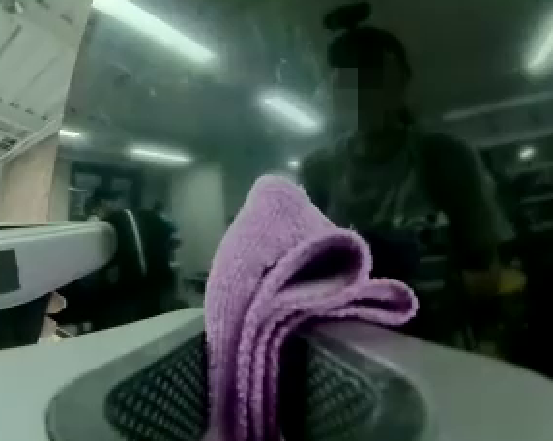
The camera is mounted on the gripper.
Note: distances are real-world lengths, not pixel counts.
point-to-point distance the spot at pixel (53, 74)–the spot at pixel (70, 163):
287.6cm.
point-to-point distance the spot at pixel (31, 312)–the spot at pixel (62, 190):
32.5cm.
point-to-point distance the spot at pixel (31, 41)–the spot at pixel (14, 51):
28.7cm.
